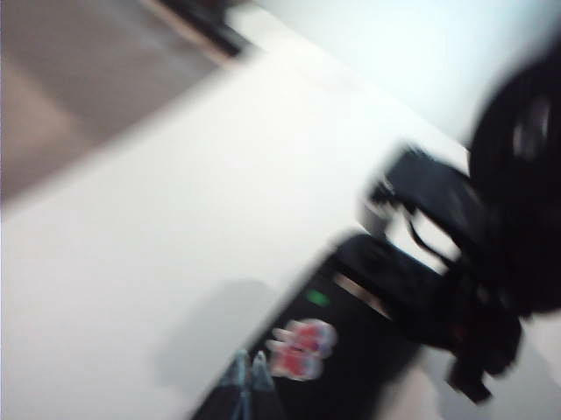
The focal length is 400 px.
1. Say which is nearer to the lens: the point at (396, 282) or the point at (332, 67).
point at (396, 282)
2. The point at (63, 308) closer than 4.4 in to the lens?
No.
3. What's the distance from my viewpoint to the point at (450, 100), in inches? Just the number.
21.1
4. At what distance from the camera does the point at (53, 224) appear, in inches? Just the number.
11.6
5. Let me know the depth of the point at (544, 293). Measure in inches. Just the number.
8.7
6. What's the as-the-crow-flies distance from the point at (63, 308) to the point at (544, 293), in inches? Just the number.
11.6
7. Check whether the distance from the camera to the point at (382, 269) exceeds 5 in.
Yes.
